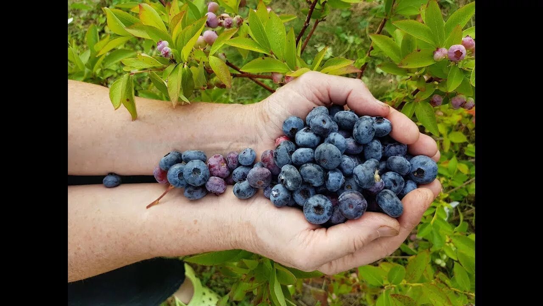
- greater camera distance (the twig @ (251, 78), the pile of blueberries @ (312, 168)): The twig
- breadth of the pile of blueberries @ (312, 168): 0.069 m
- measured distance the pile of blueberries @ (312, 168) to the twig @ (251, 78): 0.117 m
